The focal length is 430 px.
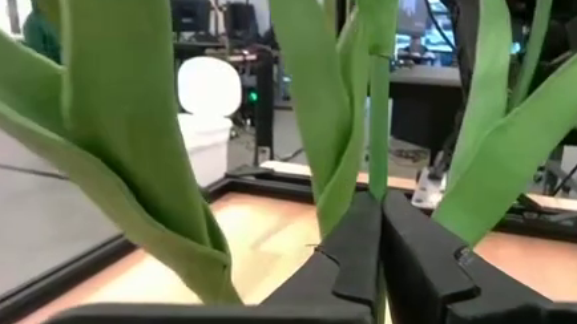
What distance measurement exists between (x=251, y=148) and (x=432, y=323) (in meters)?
3.56

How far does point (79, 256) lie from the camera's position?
1.527 feet

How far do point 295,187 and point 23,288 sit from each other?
0.37m

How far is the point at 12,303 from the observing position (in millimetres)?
392

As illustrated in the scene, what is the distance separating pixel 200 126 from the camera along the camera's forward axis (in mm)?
2618

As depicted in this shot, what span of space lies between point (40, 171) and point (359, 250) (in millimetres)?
3979

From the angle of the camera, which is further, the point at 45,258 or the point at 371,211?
the point at 45,258

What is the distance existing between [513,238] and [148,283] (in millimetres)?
445

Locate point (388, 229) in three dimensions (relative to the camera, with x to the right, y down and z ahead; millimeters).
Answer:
(21, 14, 87)

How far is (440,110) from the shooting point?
1059 mm

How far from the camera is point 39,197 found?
3.09 metres

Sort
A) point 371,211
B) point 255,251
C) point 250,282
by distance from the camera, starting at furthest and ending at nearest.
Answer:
point 255,251, point 250,282, point 371,211

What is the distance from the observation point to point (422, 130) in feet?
3.66

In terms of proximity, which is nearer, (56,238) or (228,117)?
(56,238)

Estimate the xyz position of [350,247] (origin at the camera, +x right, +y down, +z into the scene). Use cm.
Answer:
(1.1, 1.5, 7.6)

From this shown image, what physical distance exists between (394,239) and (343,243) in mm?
13

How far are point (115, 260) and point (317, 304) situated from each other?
0.47m

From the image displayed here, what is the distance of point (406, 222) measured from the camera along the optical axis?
8.6cm

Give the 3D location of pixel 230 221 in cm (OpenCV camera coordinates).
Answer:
(-7.5, 7.9, 59.3)

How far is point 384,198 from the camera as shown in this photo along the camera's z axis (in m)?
0.10

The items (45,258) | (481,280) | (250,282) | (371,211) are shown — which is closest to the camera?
(481,280)

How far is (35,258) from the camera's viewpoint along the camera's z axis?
7.597ft

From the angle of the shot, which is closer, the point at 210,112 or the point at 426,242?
the point at 426,242
